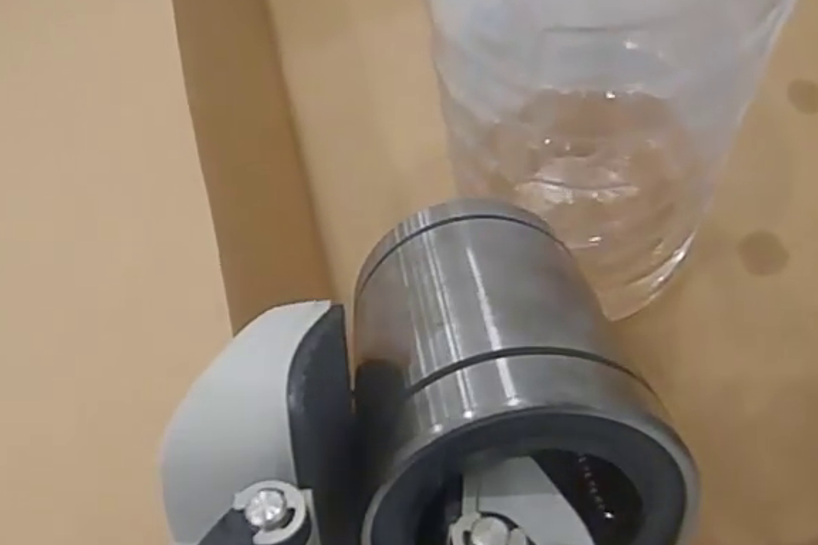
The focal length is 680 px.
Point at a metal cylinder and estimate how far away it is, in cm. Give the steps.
Position in the image: (484, 339)
Opposite edges: (361, 421), (644, 384)
Apparent size = sqrt((644 - 361)^2 + (421 - 384)^2) = 285 px
Physical size ≈ 4.6 cm
Depth = focal length * physical size / apparent size = 680 * 4.6 / 285 = 11.0 cm
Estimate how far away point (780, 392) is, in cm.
19.0
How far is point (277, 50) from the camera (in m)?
0.264
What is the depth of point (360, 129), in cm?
24.7
